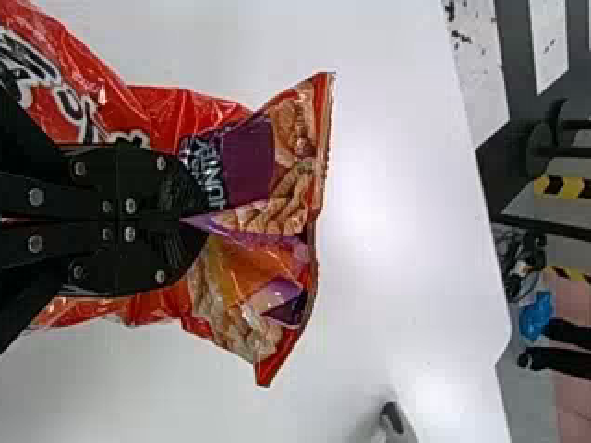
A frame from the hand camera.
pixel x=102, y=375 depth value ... 32.7 cm
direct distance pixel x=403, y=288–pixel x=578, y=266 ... 235.6 cm
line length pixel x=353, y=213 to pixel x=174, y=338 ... 22.0 cm
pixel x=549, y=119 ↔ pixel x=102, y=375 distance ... 263.1 cm
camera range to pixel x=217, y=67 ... 33.2 cm
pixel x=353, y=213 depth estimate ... 44.5 cm
